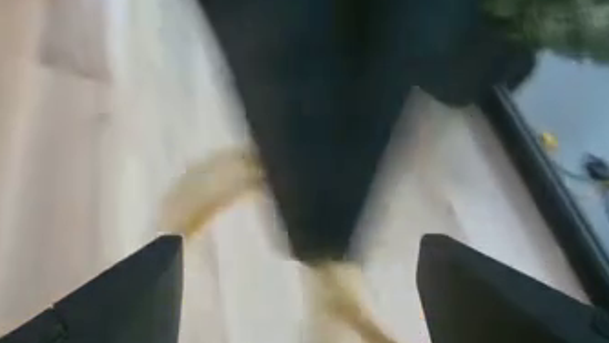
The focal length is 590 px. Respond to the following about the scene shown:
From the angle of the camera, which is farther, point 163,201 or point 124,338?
point 163,201

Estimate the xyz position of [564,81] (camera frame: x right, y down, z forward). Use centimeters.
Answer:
(144.5, -51.0, 345.9)

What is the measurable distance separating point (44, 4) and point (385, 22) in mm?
277

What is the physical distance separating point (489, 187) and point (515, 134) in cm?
7.7

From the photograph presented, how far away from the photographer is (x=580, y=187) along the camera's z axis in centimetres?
272.5

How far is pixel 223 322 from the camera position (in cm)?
24.3

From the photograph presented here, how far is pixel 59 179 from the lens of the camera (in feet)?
0.798

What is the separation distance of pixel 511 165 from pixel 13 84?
0.369m

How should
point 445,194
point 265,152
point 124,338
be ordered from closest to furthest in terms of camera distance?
point 124,338 → point 265,152 → point 445,194

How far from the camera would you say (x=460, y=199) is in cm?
40.5

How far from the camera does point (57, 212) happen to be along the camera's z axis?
233mm

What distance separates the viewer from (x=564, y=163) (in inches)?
109.64

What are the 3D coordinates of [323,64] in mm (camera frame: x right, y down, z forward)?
(3, -16, 89)

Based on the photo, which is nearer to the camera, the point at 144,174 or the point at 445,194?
the point at 144,174

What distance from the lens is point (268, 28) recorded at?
0.279 feet

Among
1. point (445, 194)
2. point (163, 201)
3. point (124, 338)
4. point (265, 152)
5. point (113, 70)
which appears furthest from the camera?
point (445, 194)

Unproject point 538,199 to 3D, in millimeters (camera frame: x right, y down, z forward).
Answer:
(172, 21, 458)

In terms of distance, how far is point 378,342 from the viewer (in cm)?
28.4

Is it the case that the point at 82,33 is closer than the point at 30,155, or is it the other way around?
the point at 30,155

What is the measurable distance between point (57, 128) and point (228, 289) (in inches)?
4.19

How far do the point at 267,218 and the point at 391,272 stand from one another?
75 mm

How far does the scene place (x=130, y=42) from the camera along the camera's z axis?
0.328 metres

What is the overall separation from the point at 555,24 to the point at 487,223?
0.131 metres
